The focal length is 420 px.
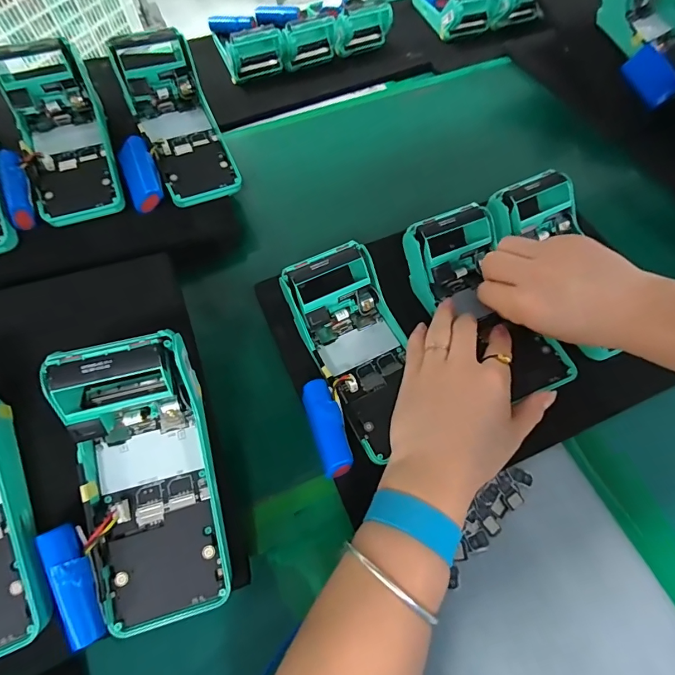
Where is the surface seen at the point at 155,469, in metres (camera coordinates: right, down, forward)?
(-0.120, 0.087, 0.275)

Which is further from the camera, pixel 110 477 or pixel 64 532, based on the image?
pixel 110 477

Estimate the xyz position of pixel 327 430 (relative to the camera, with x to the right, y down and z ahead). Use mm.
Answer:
(-7, 67, 298)

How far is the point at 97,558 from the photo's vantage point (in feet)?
0.817

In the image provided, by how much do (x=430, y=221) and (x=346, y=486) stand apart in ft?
0.744

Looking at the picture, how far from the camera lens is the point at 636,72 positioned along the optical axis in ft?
1.629

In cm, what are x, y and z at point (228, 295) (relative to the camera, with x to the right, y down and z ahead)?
(-11.1, -4.3, 42.1)

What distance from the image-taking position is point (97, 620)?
0.779ft

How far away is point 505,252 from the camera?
0.321 metres

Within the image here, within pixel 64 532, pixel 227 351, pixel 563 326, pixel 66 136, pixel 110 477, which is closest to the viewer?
pixel 64 532

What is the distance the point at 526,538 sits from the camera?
0.304 metres

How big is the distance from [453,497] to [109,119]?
48.9 centimetres

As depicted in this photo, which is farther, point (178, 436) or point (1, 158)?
point (1, 158)

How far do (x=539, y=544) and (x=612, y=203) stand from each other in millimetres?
360

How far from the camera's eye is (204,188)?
0.417m

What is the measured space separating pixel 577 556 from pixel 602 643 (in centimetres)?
5.0

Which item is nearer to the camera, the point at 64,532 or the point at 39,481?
the point at 64,532

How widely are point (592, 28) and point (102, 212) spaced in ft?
2.051

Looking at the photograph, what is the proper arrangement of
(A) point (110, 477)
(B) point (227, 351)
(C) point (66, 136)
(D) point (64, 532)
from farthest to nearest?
(C) point (66, 136) → (B) point (227, 351) → (A) point (110, 477) → (D) point (64, 532)

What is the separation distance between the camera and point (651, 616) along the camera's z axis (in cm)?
27.8

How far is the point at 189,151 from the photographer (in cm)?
43.4

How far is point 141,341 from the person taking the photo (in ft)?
0.796

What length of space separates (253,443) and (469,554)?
0.599ft
